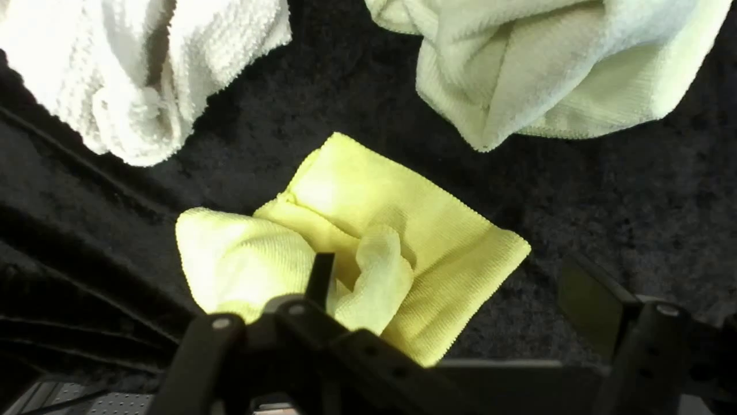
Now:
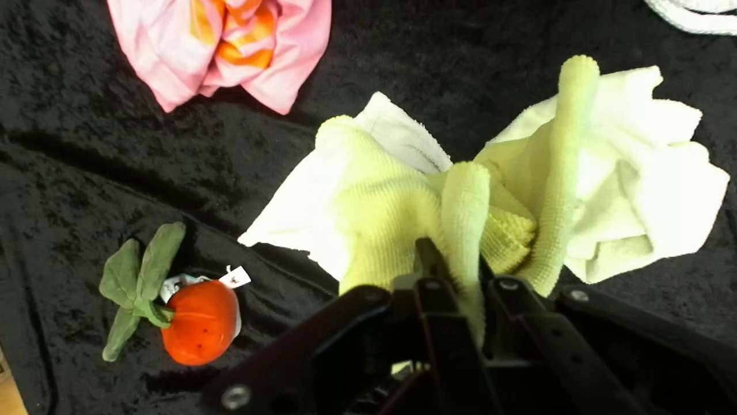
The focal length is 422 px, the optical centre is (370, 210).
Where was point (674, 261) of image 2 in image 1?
[622, 146]
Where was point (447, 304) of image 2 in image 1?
on the gripper
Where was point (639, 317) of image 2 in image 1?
on the gripper
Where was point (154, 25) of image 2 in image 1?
out of view
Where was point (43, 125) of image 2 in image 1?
out of view
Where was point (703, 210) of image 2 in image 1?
[687, 42]
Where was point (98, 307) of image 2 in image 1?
out of view
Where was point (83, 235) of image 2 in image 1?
out of view
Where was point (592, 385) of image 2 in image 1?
on the gripper
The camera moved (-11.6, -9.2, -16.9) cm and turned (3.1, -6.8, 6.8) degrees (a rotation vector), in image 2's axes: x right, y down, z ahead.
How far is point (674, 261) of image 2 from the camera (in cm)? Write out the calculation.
Same point in image 1: (622, 146)
Lens distortion: small
Without the rotation = (622, 146) rotated by (-3.1, 6.8, -6.8) degrees = (684, 130)
Shift in y = 130 - 261 = -131 px
Pixels from centre = 130 - 210 = -80 px
Depth = (focal length * move down - pixels from centre * move ahead) / shift = (422 * (-9.2) - (-80) * (-16.9)) / (-131) = (-3882.4 - 1352) / (-131) = -5234.4 / (-131) = 40.0 cm
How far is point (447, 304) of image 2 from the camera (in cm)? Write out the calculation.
Same point in image 1: it moves with the camera, so can't triangulate
Estimated depth ~ 11.6 cm
